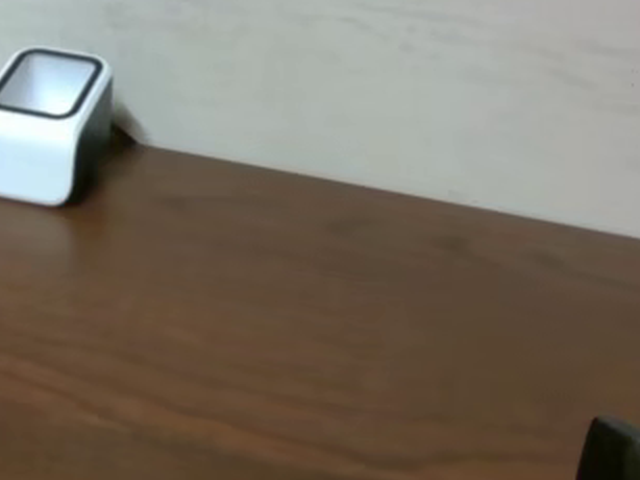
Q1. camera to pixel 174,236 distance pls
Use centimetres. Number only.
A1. 48.0

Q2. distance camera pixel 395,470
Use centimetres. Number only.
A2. 32.9

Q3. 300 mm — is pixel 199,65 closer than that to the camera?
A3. No.

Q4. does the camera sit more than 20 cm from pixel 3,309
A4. Yes.

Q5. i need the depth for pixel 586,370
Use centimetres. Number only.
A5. 43.5

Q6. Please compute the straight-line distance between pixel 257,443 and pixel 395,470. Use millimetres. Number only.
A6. 66

